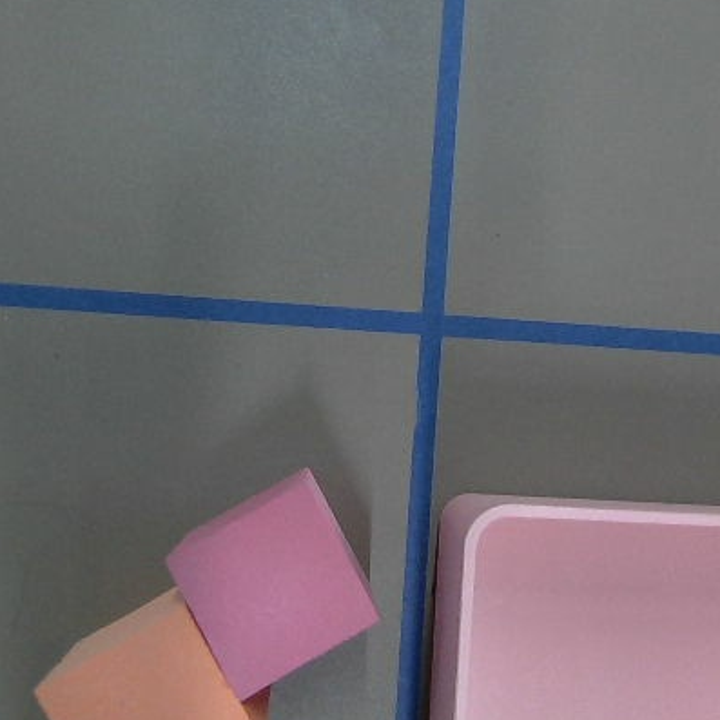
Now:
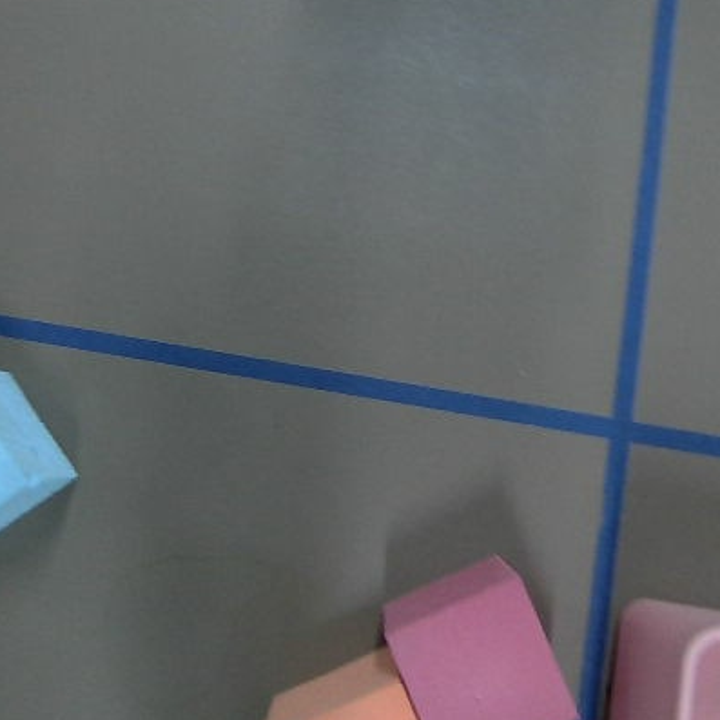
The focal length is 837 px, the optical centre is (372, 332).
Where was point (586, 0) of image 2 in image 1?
out of view
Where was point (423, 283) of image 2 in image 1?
[207, 187]
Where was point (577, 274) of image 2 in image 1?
[372, 164]
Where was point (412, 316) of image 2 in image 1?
[198, 224]
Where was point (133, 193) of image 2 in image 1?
out of view
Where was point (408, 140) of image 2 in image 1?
[177, 33]
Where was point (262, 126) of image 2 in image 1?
[10, 27]
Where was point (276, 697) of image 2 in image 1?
[84, 645]
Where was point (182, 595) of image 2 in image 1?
out of view
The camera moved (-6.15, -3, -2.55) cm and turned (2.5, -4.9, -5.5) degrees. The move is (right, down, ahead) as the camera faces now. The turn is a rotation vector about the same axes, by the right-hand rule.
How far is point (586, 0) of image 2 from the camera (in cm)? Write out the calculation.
Same point in image 1: out of view, so can't triangulate
Estimated depth ≈ 43.1 cm
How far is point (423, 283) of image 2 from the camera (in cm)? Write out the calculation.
Same point in image 1: (207, 187)
Lens distortion: small
With the camera's turn undone = (207, 187) rotated by (-2.5, 4.9, 5.5) degrees = (294, 214)
Parallax in x = 294 - 423 = -129 px
Pixels from centre = 294 - 372 = -78 px
Depth = (focal length * move right - pixels from centre * move ahead) / parallax = (837 * (-6.15) - (-78) * (-2.55)) / (-129) = (-5147.55 - 198.9) / (-129) = -5346.45 / (-129) = 41.4 cm
